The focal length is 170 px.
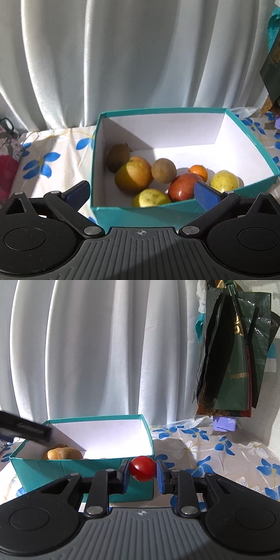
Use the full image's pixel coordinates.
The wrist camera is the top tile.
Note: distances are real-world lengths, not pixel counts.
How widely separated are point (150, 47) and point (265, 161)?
0.363m

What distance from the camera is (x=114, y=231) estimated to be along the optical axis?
2.41 inches

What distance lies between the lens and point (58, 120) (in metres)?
0.431

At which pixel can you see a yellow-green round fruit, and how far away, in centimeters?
(224, 181), 24.9 centimeters

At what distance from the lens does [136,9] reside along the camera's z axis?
11.56 inches

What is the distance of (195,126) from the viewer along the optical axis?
1.199ft

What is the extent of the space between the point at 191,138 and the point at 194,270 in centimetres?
36.7

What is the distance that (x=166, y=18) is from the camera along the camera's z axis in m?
0.328

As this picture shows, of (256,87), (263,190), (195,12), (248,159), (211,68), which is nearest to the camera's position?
(263,190)

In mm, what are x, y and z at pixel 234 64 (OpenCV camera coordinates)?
(292, -234, 417)

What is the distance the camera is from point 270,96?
334 millimetres

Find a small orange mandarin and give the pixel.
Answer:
(199,171)

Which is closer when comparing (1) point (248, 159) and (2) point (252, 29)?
(1) point (248, 159)

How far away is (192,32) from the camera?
0.354 m

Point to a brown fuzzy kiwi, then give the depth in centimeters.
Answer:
[118,157], 32.9 centimeters

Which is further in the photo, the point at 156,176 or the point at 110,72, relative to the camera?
the point at 110,72

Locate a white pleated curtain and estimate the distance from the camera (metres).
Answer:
(118, 57), 0.363 metres

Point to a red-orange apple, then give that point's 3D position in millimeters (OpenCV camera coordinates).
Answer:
(183,187), at (67, 74, 243)

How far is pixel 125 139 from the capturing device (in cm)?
36.7

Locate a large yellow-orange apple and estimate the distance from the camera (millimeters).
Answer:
(134, 177), 257 millimeters

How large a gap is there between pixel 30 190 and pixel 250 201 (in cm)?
37.5

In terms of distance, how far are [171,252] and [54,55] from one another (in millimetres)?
412

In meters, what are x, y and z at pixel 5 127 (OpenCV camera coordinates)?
(-0.440, -0.044, 0.412)
